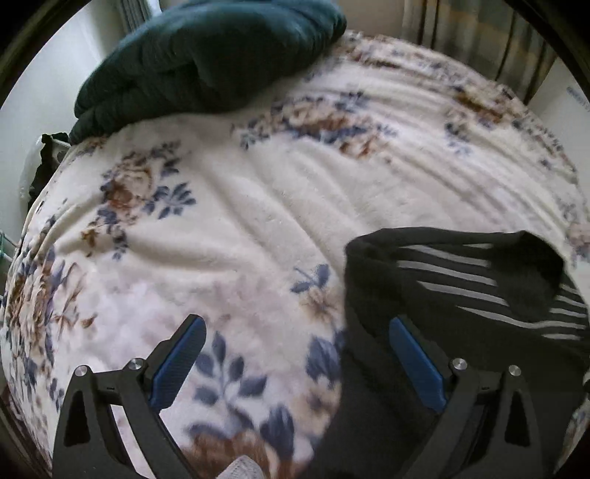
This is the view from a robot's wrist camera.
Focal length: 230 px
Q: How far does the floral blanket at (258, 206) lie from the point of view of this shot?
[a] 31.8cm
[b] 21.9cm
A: [b]
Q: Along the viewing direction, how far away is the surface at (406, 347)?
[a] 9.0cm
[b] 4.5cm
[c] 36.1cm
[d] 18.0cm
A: [a]
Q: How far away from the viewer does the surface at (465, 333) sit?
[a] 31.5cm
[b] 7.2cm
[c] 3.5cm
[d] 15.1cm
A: [d]
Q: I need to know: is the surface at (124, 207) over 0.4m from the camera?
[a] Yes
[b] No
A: [b]
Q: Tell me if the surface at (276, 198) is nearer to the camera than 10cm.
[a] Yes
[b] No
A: [b]
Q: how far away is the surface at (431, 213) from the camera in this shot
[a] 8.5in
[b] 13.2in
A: [a]
